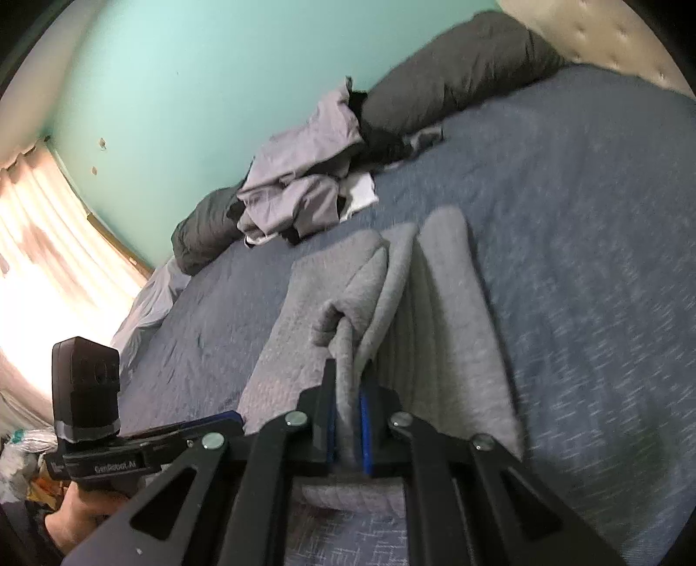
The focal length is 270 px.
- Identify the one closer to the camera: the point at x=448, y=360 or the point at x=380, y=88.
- That would be the point at x=448, y=360.
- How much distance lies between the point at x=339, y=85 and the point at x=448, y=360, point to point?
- Around 87.9 cm.
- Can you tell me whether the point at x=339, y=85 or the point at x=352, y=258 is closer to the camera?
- The point at x=352, y=258 is closest.
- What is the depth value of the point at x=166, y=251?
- Looks like 153.7 cm.
